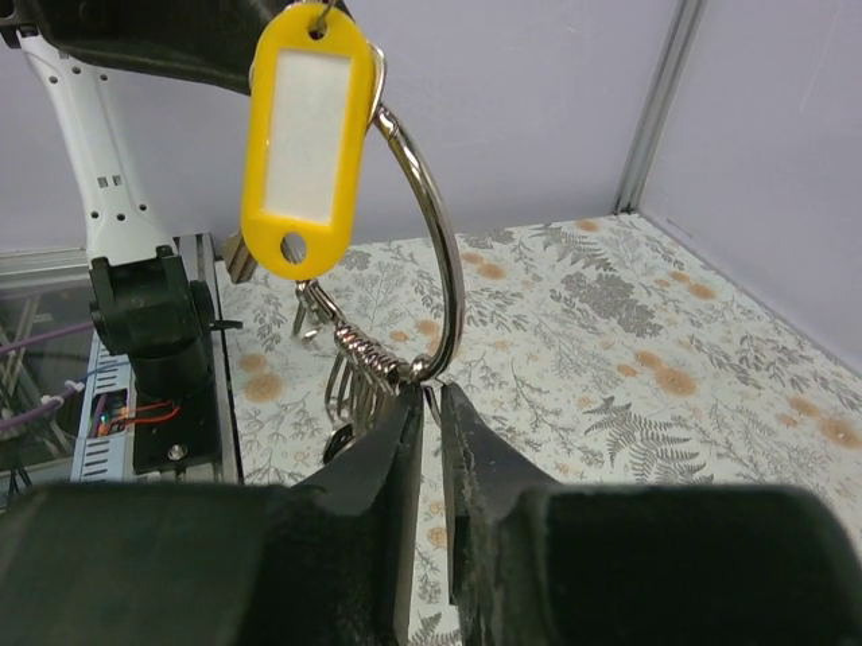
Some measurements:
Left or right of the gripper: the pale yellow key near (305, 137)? Left.
